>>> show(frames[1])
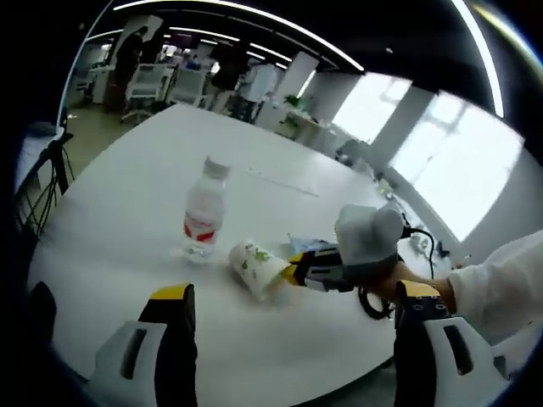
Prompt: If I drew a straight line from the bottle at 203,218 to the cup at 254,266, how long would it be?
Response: 10.4 centimetres.

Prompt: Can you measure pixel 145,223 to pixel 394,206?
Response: 37.0 centimetres.

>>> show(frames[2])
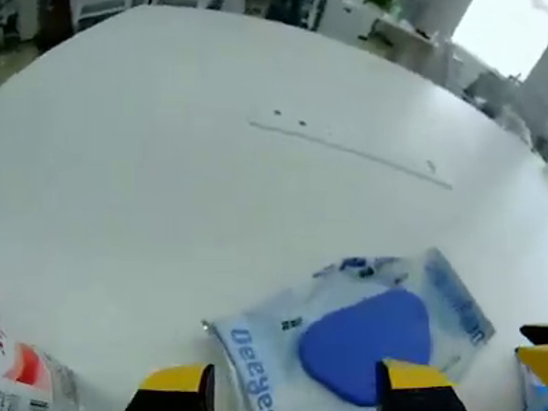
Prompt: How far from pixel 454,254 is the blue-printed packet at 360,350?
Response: 17.9 centimetres.

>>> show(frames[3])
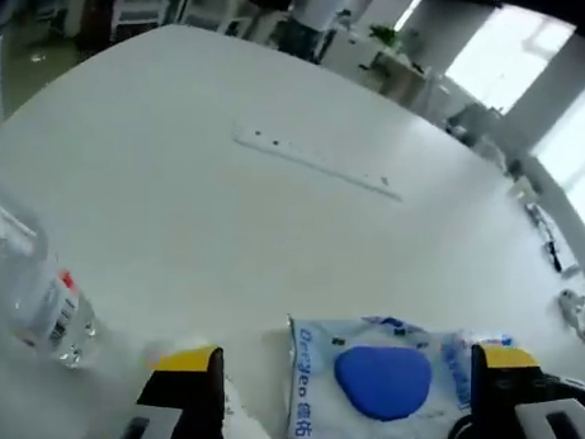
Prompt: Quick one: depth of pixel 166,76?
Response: 43.3 centimetres.

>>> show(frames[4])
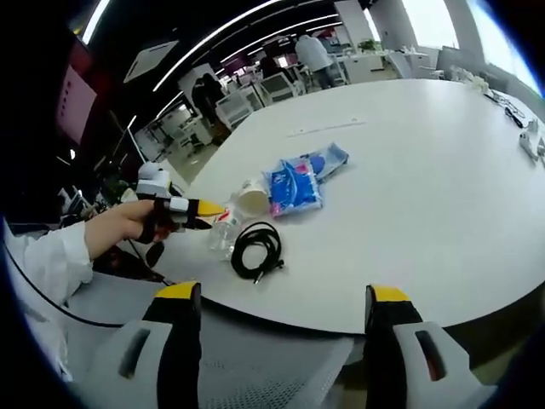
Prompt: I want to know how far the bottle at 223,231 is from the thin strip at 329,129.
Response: 45.9 centimetres.

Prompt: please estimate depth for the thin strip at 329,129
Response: 54.6 centimetres.

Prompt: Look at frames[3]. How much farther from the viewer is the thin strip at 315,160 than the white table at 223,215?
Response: 12.8 centimetres.

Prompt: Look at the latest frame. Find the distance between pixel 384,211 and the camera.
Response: 27.8 centimetres.

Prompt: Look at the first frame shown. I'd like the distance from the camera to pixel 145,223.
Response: 24.4 centimetres.

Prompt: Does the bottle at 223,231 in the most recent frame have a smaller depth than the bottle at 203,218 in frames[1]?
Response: Nope.

